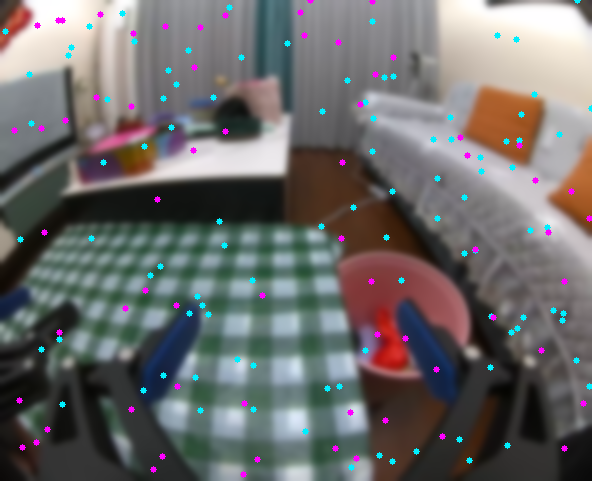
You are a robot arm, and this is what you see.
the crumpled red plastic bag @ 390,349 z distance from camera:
16.5 inches
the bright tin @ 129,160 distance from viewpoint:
15.7 inches
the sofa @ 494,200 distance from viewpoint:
17.8 inches
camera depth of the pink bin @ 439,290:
15.0 inches
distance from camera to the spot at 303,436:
6.5 inches
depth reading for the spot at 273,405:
7.5 inches
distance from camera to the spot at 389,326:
17.6 inches
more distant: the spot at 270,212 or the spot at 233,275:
the spot at 270,212
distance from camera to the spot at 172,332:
3.2 inches
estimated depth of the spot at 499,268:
17.0 inches
